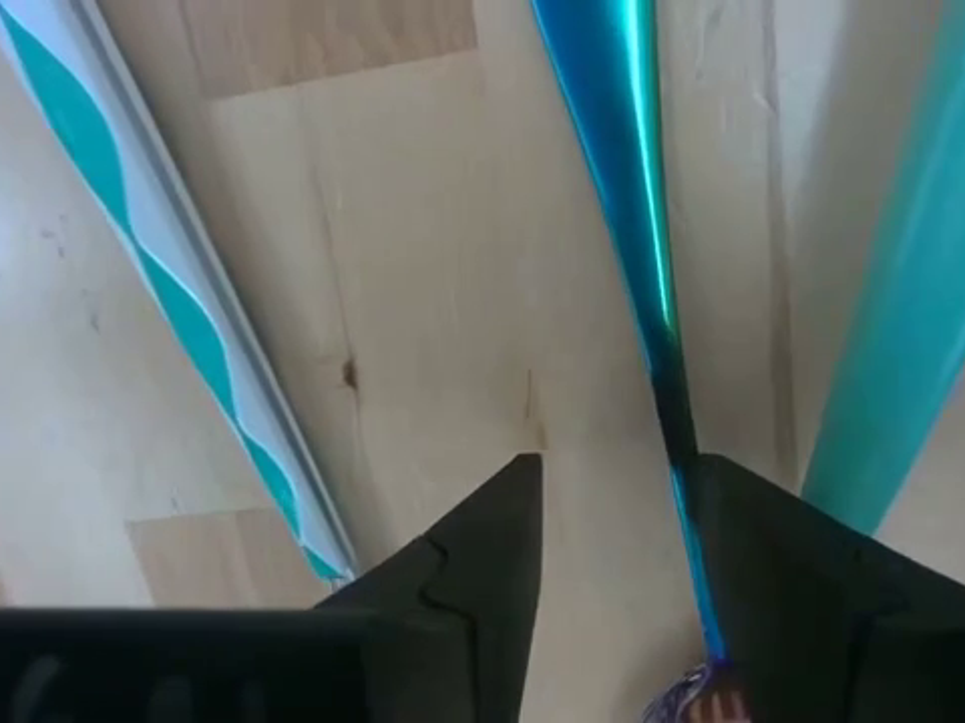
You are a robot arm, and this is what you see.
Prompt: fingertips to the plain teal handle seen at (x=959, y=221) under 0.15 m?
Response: Yes.

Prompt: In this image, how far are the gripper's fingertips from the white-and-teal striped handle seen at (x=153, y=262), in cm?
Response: Estimated at 8.5 cm.

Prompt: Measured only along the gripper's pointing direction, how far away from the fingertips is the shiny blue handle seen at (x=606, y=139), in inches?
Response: 0.4 in along the approach axis.

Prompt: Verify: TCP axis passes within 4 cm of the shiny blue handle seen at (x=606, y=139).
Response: No.

